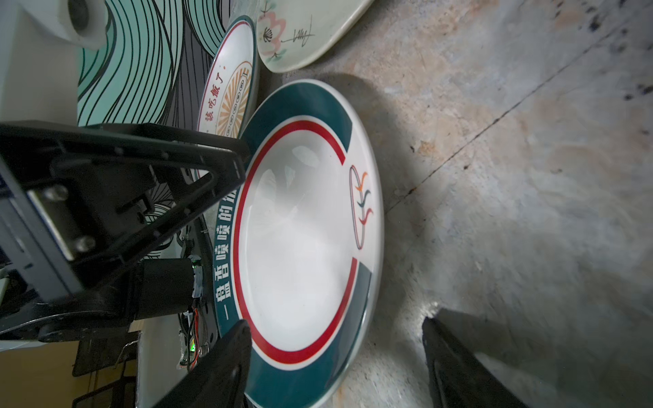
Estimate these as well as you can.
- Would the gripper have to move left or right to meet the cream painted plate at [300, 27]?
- left
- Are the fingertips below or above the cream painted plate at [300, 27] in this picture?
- below
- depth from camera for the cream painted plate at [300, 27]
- 195 mm
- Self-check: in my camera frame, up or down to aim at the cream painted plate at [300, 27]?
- up
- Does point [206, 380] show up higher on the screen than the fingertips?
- no
